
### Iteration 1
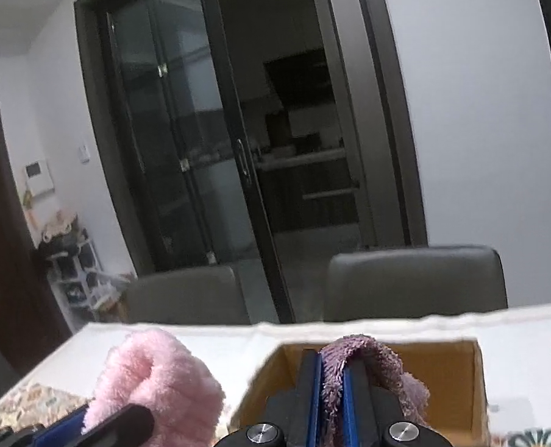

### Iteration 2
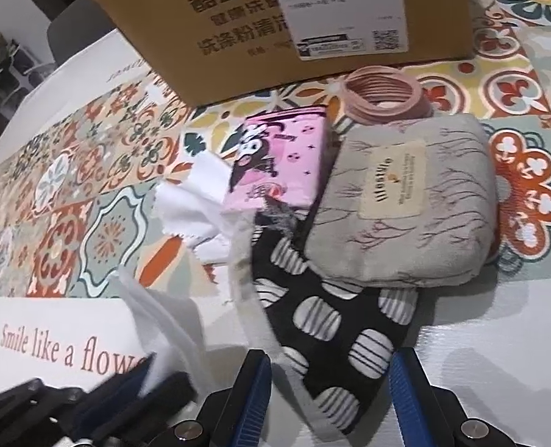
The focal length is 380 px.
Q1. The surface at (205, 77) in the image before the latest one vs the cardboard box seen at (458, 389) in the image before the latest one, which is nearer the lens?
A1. the cardboard box seen at (458, 389) in the image before the latest one

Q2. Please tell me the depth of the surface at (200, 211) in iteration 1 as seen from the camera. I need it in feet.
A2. 6.1 feet

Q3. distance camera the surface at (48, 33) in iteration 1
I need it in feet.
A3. 5.8 feet

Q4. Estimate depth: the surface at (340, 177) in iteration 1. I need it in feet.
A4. 11.1 feet

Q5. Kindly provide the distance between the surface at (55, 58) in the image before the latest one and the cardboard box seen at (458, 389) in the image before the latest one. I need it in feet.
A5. 7.9 feet

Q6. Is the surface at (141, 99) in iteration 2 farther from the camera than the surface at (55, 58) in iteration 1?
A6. no

